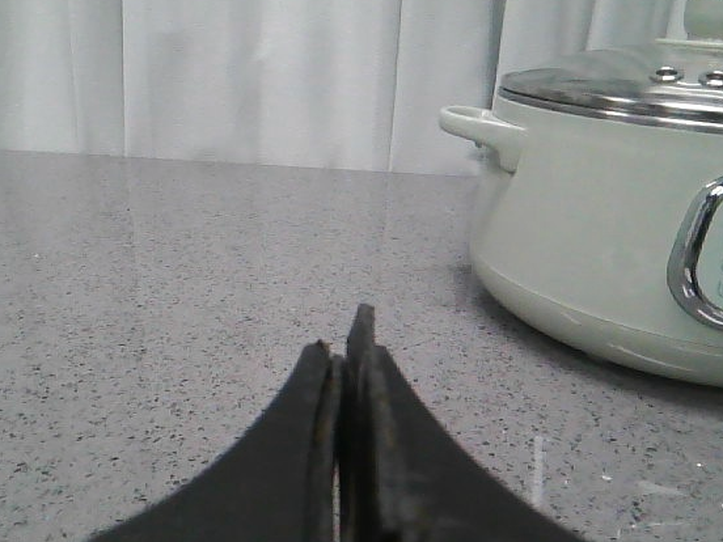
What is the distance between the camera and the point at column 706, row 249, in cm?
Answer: 28.3
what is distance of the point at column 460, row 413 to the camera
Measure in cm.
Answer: 29.8
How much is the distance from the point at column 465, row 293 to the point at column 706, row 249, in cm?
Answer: 17.0
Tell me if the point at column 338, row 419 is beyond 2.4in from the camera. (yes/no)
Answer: Yes
